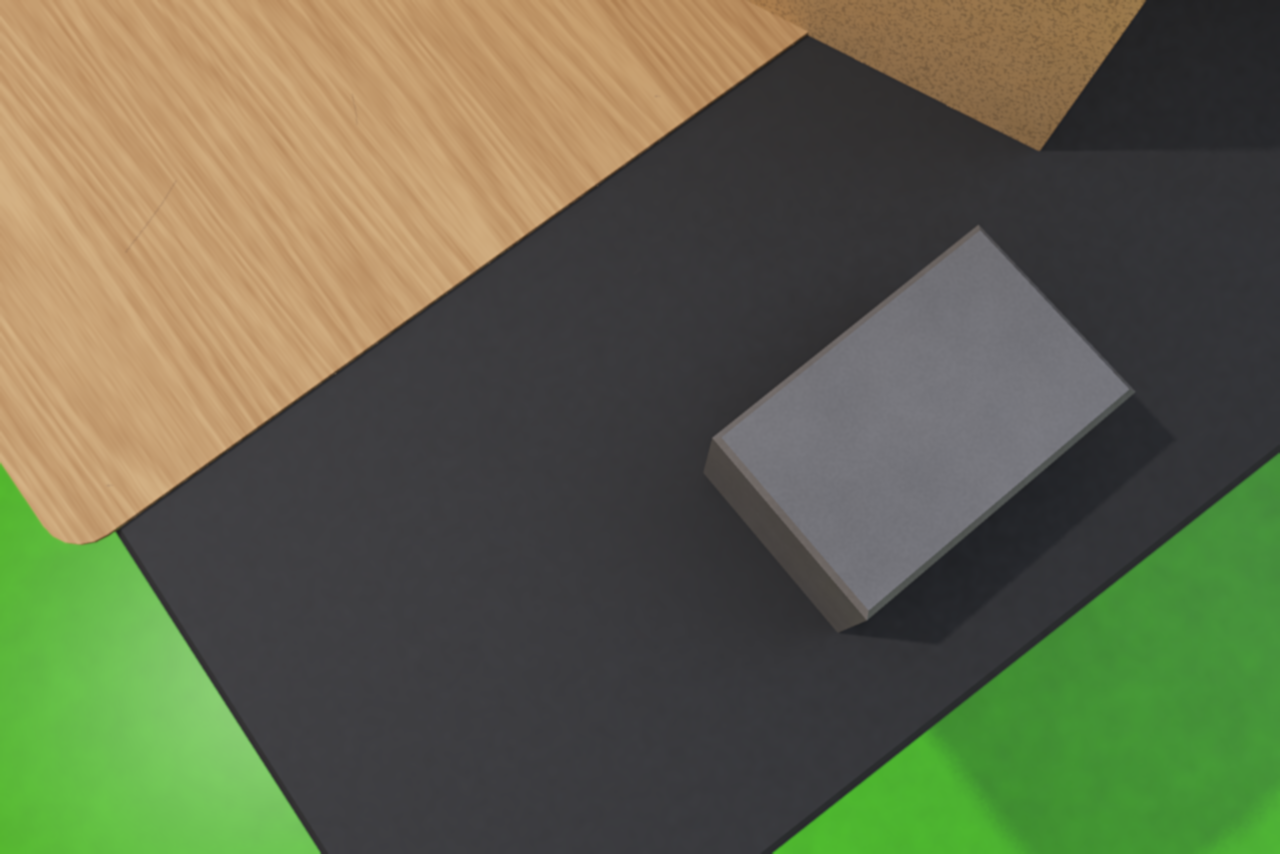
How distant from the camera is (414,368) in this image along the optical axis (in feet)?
1.009

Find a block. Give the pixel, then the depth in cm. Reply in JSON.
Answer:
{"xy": [912, 429], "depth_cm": 26.2}

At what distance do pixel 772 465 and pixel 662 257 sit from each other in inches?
3.11

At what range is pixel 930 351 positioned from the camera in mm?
266

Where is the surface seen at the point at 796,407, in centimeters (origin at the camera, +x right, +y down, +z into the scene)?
(3.4, -0.4, 26.3)

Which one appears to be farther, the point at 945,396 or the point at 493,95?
the point at 493,95

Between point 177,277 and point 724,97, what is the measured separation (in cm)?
15.1

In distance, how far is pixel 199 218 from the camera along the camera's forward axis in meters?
0.316

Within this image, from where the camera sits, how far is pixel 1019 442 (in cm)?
26.1

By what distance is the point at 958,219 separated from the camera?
12.49 inches

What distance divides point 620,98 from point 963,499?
14.3 centimetres

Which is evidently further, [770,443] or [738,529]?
[738,529]

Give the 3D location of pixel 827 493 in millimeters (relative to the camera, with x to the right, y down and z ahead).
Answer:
(40, 14, 259)

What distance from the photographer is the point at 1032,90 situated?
300mm

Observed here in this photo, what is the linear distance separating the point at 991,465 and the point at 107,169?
0.236 meters

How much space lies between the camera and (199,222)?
31.5 cm

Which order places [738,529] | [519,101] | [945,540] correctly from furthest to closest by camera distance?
[519,101] → [738,529] → [945,540]

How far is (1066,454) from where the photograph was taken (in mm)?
303
